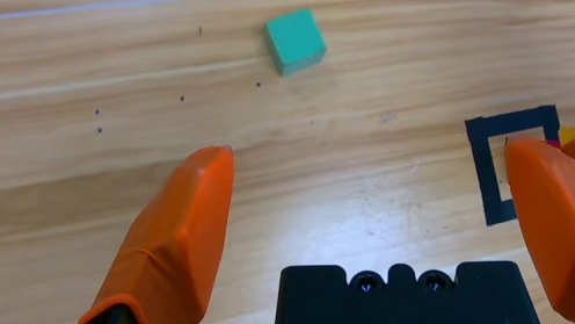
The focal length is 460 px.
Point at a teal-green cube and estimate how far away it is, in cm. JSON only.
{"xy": [295, 42], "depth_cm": 37.9}
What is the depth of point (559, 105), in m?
0.465
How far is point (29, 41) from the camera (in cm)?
37.8
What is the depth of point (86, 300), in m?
0.361
